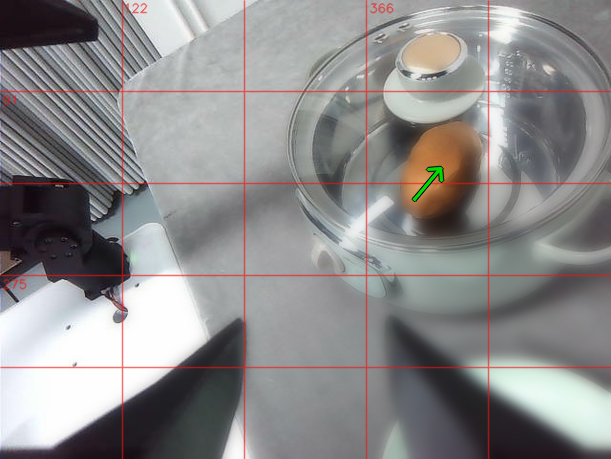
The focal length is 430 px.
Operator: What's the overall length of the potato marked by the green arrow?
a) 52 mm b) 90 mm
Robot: b) 90 mm
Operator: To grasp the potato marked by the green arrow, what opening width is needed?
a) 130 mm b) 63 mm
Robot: b) 63 mm
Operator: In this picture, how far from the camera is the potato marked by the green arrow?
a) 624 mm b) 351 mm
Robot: b) 351 mm
